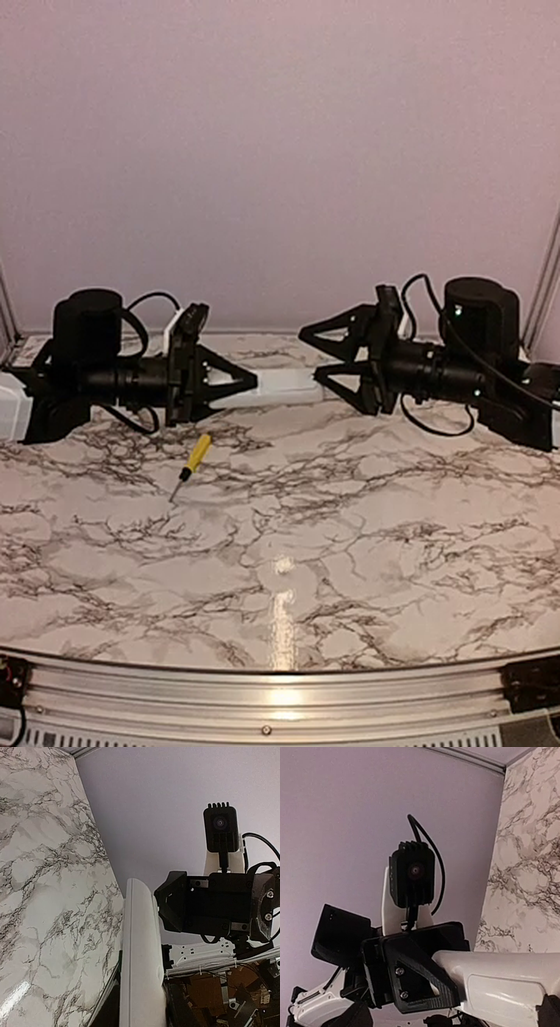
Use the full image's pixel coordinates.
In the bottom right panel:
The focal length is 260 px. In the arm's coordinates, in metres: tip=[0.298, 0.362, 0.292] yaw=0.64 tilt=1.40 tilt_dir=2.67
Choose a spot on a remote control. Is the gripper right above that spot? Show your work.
Remote control: pixel (525, 989)
Spot straight below the gripper: (528, 1012)
Error right in the image: about 0.001 m
Error up in the image: about 0.011 m
Image right, in the arm's axes = (cos(yaw), sin(yaw)) = (cos(0.64), sin(0.64)) = (0.802, 0.597)
Image up, in the arm's axes = (-sin(yaw), cos(yaw)) = (-0.597, 0.802)
Move = error right * image right + error up * image up = 0.001 * (0.802, 0.597) + 0.011 * (-0.597, 0.802) = (-0.006, 0.009) m
Goal = tip + move = (0.298, 0.362) + (-0.006, 0.009) = (0.292, 0.371) m
Length of the move = sqrt((-0.006)^2 + 0.009^2) = 0.011 m
Lined up (within 0.02 m)? 0.011 < 0.02, so yes
